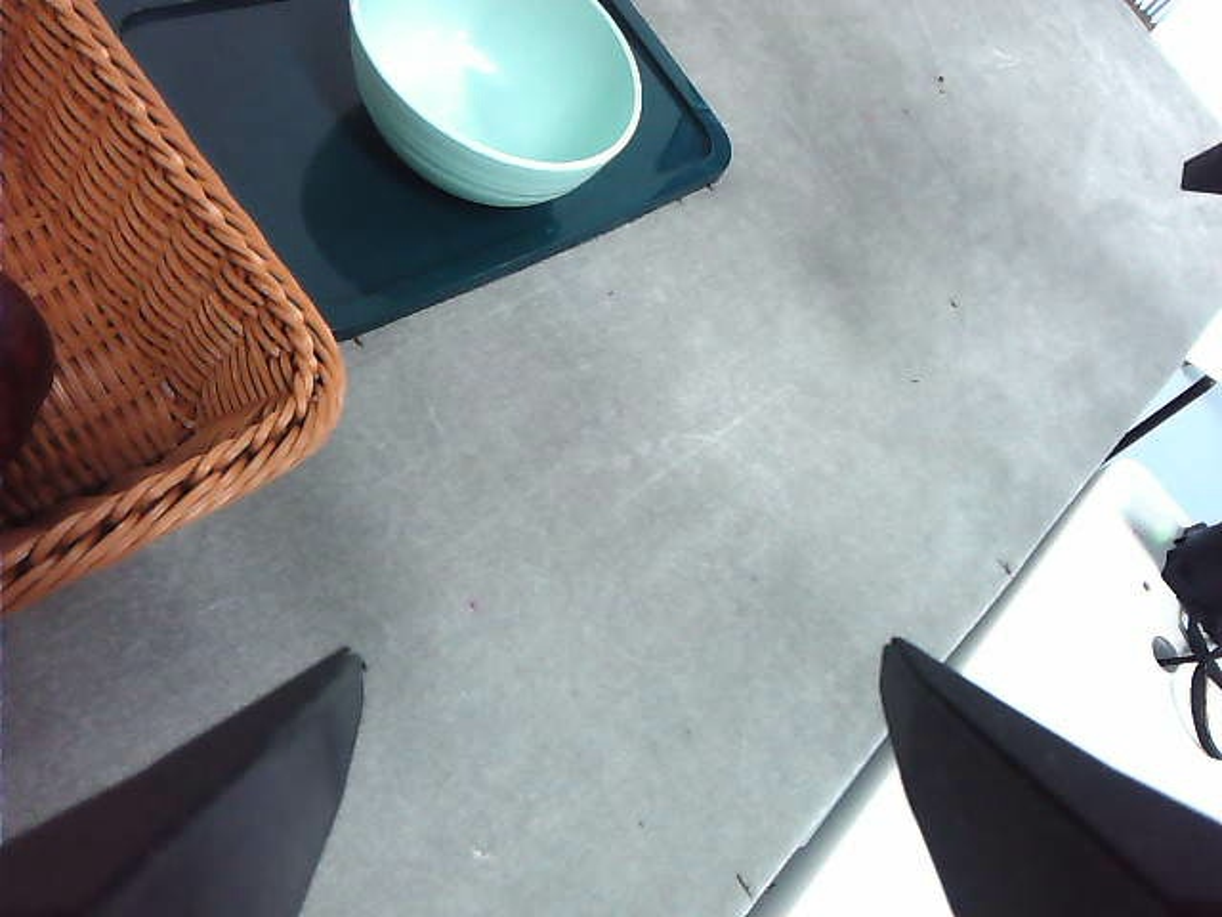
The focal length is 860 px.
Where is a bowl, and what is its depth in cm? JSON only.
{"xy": [506, 100], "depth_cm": 40.6}
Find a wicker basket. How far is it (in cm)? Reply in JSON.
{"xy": [201, 371], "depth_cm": 27.7}
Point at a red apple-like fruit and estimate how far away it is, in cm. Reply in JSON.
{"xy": [27, 354], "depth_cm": 22.3}
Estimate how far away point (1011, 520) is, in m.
0.459
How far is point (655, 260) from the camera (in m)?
0.418
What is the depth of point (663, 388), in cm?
39.0
